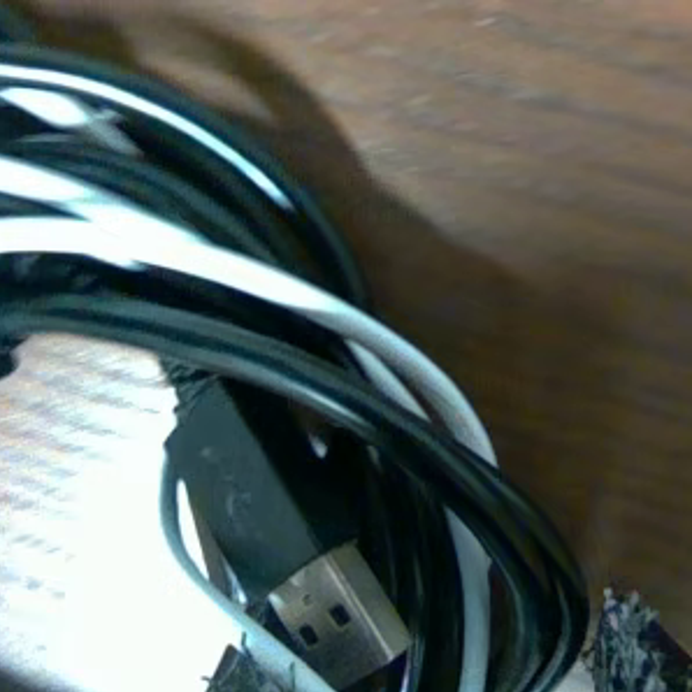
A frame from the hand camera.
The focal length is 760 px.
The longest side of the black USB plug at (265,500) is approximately 39 mm.
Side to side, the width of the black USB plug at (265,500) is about 15 mm.
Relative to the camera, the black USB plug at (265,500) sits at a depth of 86 mm.
